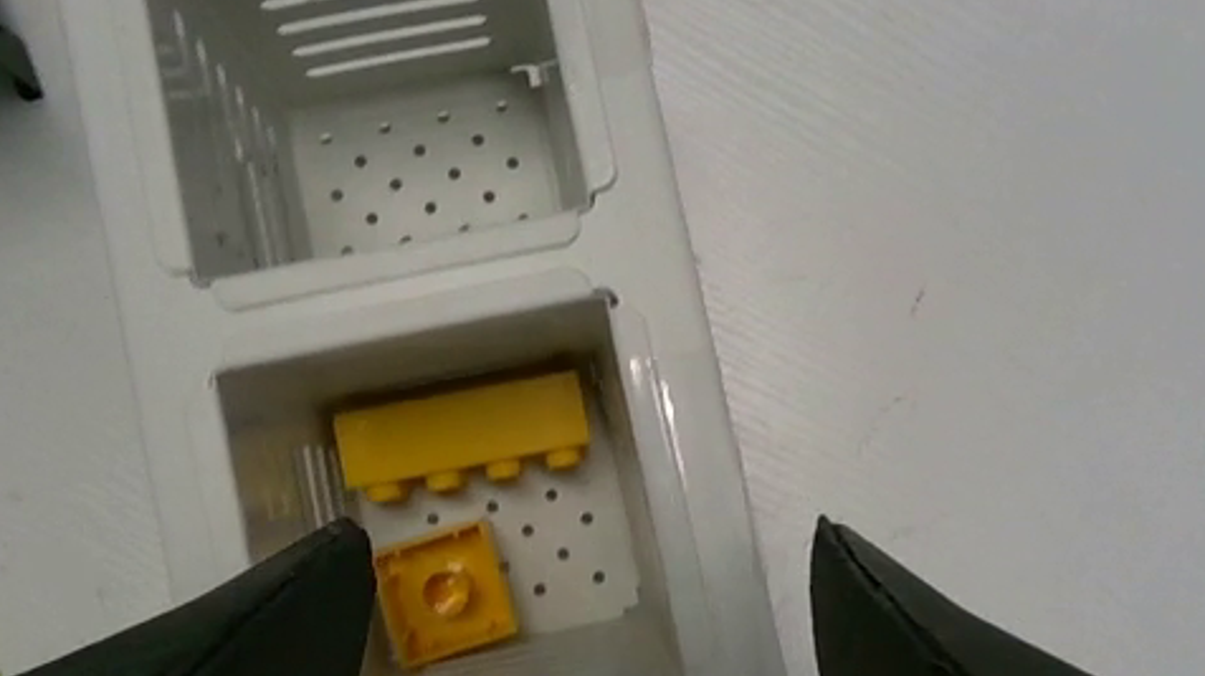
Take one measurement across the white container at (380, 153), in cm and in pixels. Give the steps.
Real size: about 10.4 cm
Edges: (131, 358), (683, 239)
Apparent size = sqrt((683 - 131)^2 + (358 - 239)^2) = 565 px
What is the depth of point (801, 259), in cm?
32.0
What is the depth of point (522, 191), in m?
0.292
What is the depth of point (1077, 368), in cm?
32.3
